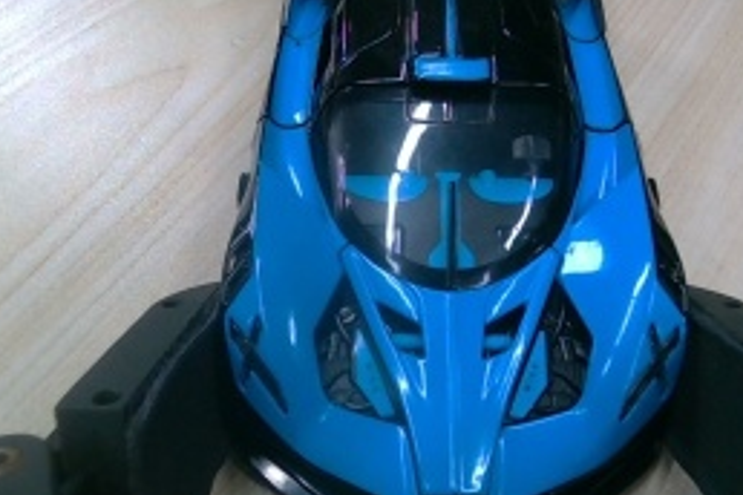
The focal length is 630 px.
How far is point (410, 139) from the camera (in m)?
0.098
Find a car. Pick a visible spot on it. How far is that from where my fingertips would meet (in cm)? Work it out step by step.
Where the fingertips would meet: pixel (433, 326), depth: about 11.4 cm
Car: pixel (453, 277), depth: about 9.1 cm
Forward = object depth - fingertip depth = 9.1 - 11.4 = -2.3 cm
Right of the fingertips: about 0.1 cm
Down from the fingertips: about -0.9 cm
Straight-line distance = sqrt(forward^2 + right^2 + down^2) = sqrt((-2.3)^2 + 0.1^2 + (-0.9)^2) = 2.5 cm
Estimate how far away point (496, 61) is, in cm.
10.0
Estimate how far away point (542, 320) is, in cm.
8.9
